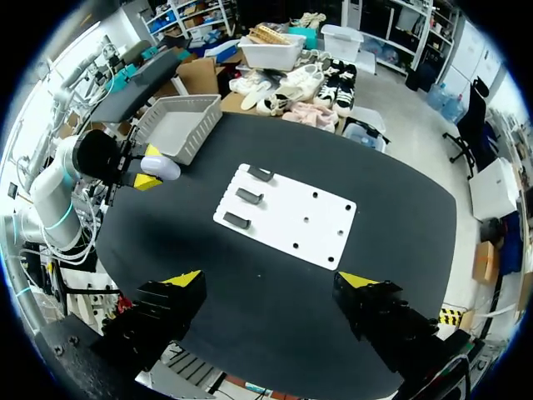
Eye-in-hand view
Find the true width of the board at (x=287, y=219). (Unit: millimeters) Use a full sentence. Measured across, the board at (x=287, y=219) comes to 159 mm.
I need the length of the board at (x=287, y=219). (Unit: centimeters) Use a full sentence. A ruler laid along the board at (x=287, y=219) would read about 29.8 cm.
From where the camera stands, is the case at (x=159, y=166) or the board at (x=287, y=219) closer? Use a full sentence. Weighing the case at (x=159, y=166) against the board at (x=287, y=219) for camera distance, the nearer is the case.
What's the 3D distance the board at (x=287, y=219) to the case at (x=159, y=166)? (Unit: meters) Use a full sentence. The distance of the board at (x=287, y=219) from the case at (x=159, y=166) is about 0.275 m.
